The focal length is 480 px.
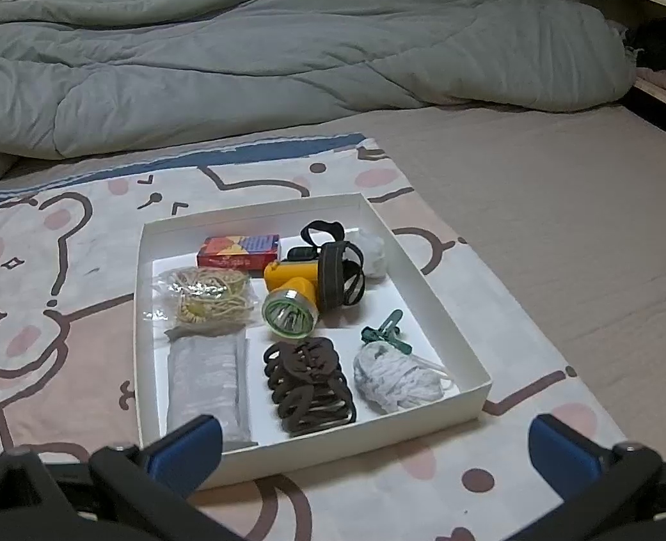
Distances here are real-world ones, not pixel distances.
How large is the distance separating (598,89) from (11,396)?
133.8 centimetres

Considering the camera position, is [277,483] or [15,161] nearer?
[277,483]

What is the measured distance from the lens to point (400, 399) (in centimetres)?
36.3

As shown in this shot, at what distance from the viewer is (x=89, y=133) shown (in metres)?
0.77

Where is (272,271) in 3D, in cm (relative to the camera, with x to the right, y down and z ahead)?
(-5.9, 0.1, 46.8)

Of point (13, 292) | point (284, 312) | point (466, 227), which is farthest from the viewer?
point (466, 227)

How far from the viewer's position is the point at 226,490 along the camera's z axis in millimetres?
333

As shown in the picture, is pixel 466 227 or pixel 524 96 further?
pixel 524 96

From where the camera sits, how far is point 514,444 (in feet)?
1.16

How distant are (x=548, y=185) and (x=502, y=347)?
1.424 feet

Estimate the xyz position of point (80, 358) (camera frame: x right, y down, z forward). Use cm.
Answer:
(-25.3, 8.2, 42.3)

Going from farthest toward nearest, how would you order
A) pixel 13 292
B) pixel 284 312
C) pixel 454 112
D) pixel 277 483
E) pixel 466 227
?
1. pixel 454 112
2. pixel 466 227
3. pixel 13 292
4. pixel 284 312
5. pixel 277 483

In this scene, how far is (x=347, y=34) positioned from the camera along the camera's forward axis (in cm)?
90.7

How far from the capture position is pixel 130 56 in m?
0.84

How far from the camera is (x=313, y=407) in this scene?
0.36 metres

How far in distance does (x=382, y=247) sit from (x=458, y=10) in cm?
91.5

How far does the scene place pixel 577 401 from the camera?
37.5 centimetres

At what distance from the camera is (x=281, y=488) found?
33.7 centimetres

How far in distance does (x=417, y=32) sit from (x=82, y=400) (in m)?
0.96

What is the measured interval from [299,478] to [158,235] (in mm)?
332

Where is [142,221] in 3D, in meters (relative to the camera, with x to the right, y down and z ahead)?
(-0.257, -0.068, 0.608)

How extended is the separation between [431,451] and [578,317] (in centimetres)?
26.9

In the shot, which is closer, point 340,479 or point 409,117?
point 340,479
